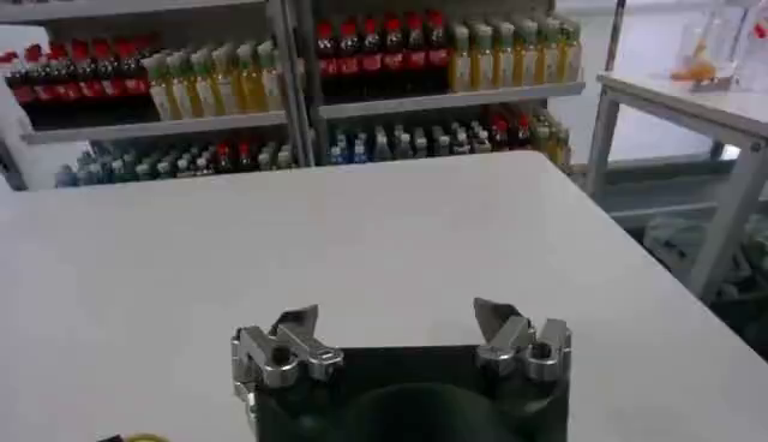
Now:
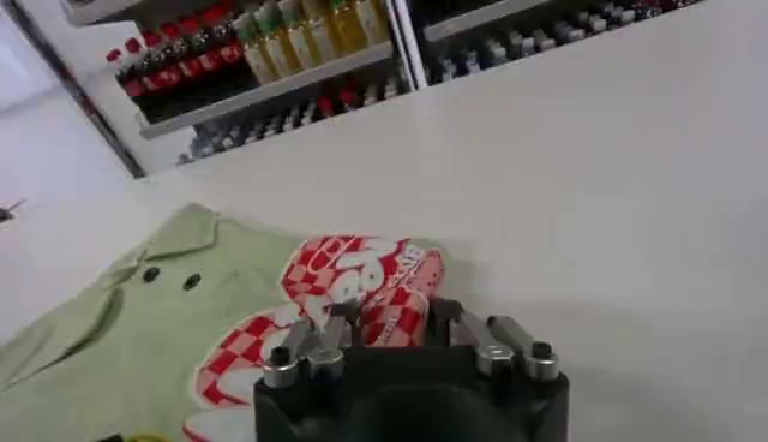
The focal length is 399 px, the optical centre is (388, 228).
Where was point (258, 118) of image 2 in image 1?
[156, 146]
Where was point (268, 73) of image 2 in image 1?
[170, 112]
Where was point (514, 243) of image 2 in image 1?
[221, 307]
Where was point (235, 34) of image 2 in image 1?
[144, 69]
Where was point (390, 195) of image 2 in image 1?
[174, 256]
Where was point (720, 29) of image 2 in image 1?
[450, 179]
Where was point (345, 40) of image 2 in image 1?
[249, 100]
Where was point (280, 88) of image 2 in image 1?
[180, 127]
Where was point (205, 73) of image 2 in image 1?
[105, 97]
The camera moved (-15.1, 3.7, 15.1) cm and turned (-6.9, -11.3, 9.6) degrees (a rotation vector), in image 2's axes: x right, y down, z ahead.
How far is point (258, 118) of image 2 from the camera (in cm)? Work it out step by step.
Match in image 1: (156, 146)
Lens distortion: small
Corrected for the turn = (156, 146) rotated by (6.9, 11.3, -9.6) degrees = (234, 136)
Parallax in x = 234 - 258 = -24 px
Pixels from centre = 234 - 388 = -154 px
Depth = (focal length * move right - pixels from centre * move ahead) / parallax = (399 * (-15.1) - (-154) * 15.1) / (-24) = (-6024.9 - (-2325.4)) / (-24) = -3699.5 / (-24) = 154.1 cm
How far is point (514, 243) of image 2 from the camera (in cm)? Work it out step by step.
Match in image 1: (221, 307)
Lens distortion: small
Corrected for the turn = (221, 307) rotated by (6.9, 11.3, -9.6) degrees = (320, 273)
Parallax in x = 320 - 514 = -194 px
Pixels from centre = 320 - 388 = -68 px
Depth = (focal length * move right - pixels from centre * move ahead) / parallax = (399 * (-15.1) - (-68) * 15.1) / (-194) = (-6024.9 - (-1026.8)) / (-194) = -4998.1 / (-194) = 25.8 cm
